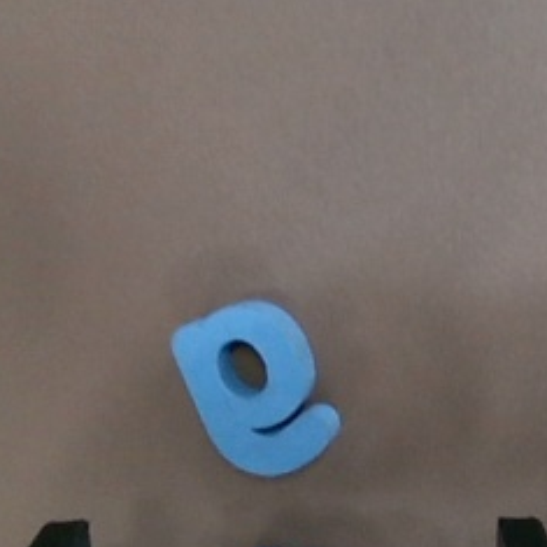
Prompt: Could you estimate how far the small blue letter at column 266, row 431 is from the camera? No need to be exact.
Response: 0.17 metres or so.

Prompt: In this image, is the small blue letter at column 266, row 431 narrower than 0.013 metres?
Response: No

